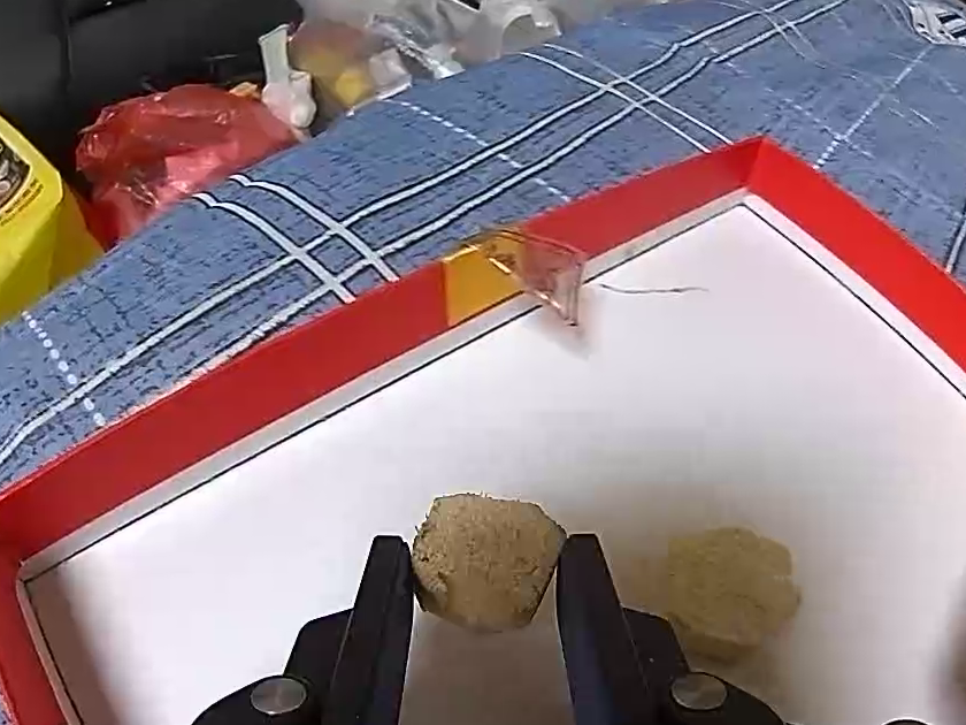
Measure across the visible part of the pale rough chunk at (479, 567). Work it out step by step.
Actual size ≈ 2.3 cm
Edges: (461, 624), (502, 499)
Size in pixels = √((502 − 461)² + (624 − 499)²) = 132 px
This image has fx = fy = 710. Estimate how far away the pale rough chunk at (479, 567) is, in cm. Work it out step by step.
Distance = focal length × actual size ÷ size in pixels = 710 × 2.3 ÷ 132 = 12.4 cm
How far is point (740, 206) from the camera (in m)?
0.231
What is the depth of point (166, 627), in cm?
13.3
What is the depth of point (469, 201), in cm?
21.8
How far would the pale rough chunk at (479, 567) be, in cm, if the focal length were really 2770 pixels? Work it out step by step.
Distance = focal length × actual size ÷ size in pixels = 2770 × 2.3 ÷ 132 = 48.3 cm
